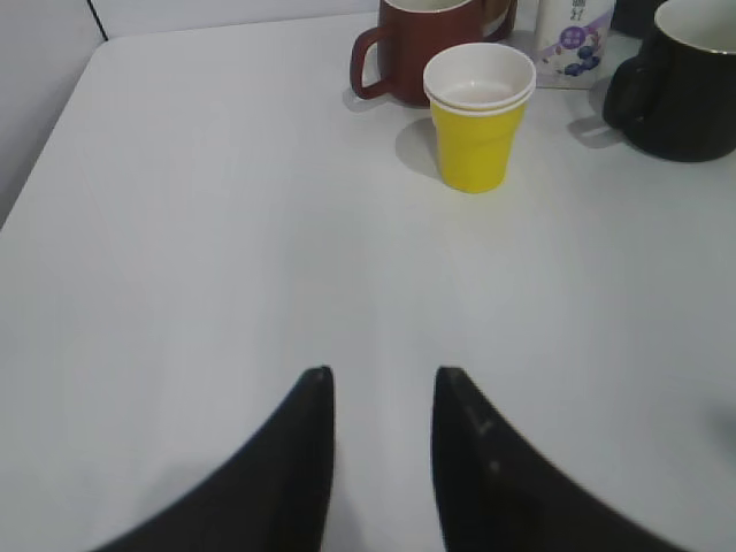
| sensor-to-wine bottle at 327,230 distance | not found |
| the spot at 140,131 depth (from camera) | 19.3 inches |
